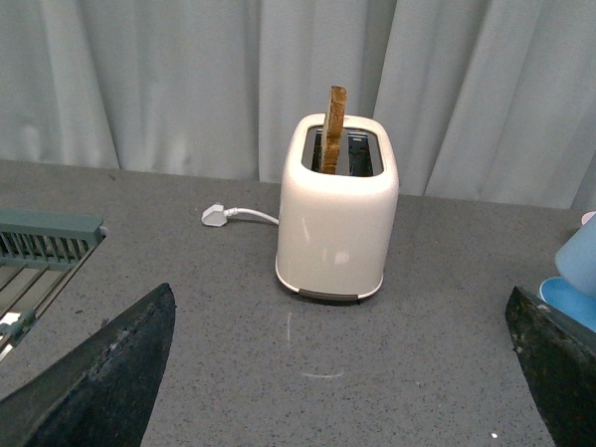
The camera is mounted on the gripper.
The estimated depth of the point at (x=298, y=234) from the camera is 43.5 cm.
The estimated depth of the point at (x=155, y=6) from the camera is 60.8 cm.
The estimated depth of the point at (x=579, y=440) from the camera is 7.6 cm.
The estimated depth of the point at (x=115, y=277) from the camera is 51.0 cm.
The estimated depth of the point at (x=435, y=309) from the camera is 48.9 cm.
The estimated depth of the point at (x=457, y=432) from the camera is 36.0 cm.
